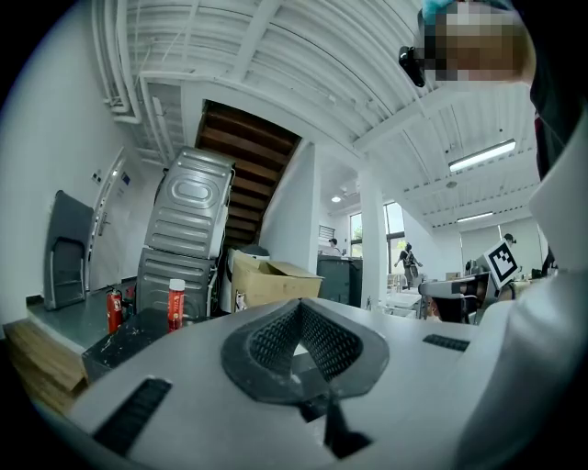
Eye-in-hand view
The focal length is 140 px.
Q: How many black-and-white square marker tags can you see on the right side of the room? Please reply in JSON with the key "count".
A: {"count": 1}
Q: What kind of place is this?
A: A white-walled workshop or office
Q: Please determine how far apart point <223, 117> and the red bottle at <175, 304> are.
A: 1.87 m
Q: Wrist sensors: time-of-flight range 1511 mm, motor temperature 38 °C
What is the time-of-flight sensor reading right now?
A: The time-of-flight sensor reads 1511 mm.
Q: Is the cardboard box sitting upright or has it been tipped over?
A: The cardboard box is sitting upright.
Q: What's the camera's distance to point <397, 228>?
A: 4.53 m
